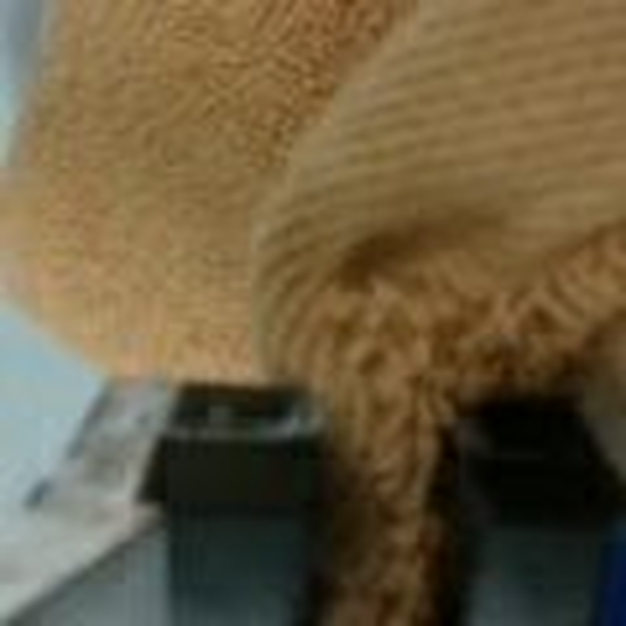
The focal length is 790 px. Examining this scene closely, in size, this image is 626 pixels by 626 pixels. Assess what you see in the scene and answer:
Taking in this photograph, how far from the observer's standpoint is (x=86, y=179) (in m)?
0.143

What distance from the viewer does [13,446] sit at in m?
0.217

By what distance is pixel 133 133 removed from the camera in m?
0.138

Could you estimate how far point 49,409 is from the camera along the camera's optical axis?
210mm

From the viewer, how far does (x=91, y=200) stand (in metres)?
0.144

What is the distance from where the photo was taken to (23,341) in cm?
19.8

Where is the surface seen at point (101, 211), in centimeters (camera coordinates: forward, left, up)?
(14.4, 4.3, 2.3)

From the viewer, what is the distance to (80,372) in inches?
8.01

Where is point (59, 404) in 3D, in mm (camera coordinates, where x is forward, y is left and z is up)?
(209, 73, -18)

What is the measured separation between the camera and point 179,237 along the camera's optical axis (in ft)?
0.459

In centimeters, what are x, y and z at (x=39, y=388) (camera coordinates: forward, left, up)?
(20.7, 7.8, -1.3)

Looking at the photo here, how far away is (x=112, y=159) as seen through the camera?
0.461 feet
